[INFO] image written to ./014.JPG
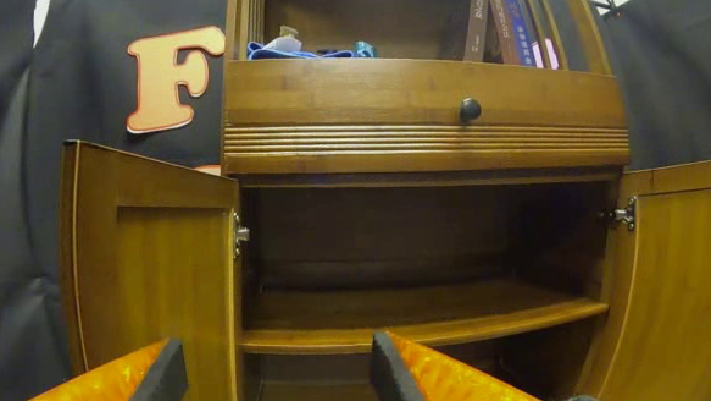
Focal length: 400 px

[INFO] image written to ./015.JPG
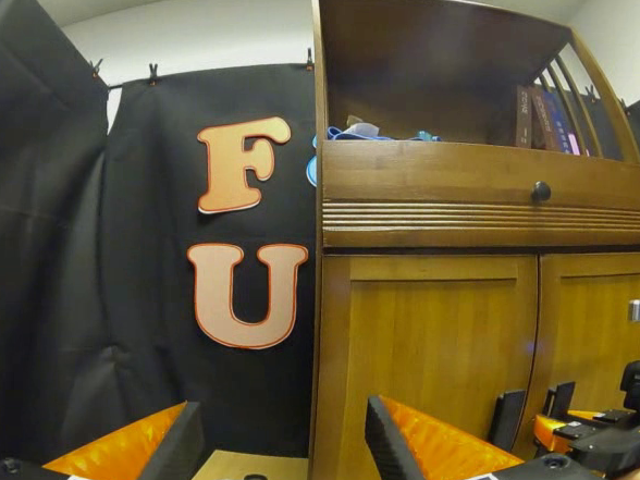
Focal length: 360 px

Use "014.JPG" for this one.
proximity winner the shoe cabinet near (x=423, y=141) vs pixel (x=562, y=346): shoe cabinet near (x=423, y=141)
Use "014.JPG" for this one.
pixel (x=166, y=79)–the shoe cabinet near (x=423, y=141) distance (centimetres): 78.2
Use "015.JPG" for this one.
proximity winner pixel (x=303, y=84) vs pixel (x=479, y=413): pixel (x=479, y=413)
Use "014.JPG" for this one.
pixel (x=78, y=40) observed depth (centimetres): 86.3
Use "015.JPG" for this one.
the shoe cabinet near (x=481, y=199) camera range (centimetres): 40.9
